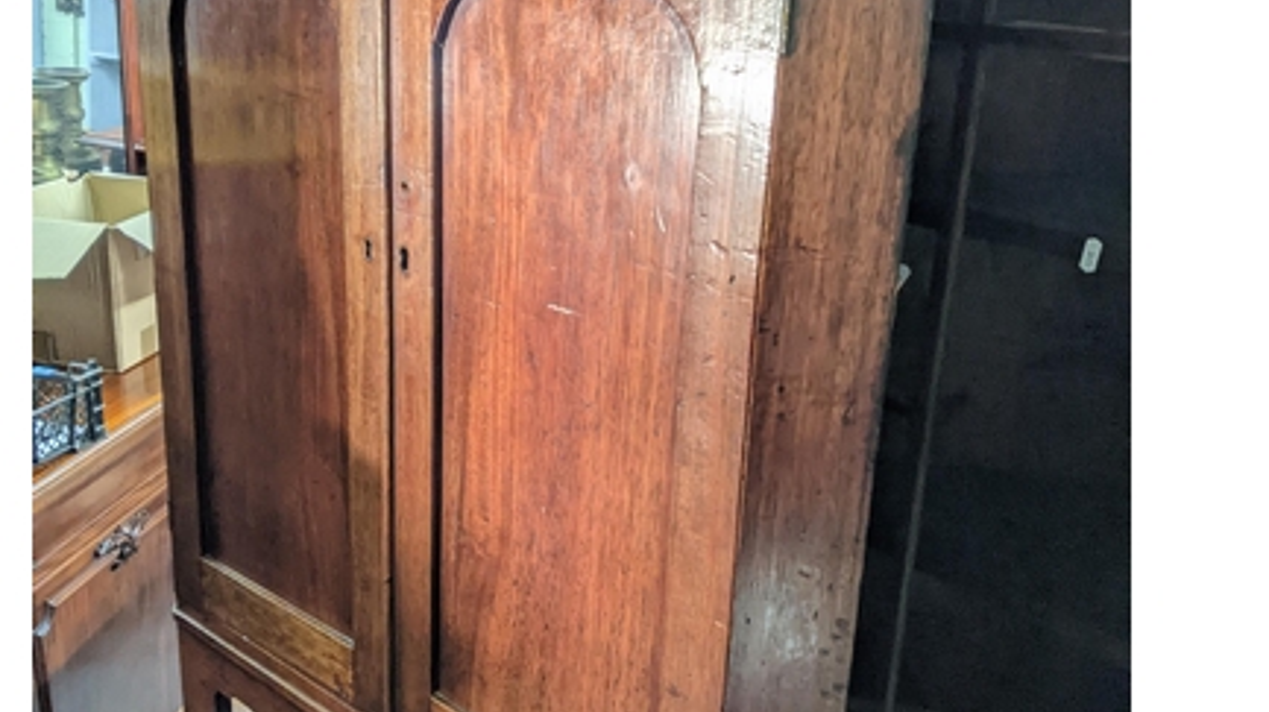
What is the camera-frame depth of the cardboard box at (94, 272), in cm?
158.5
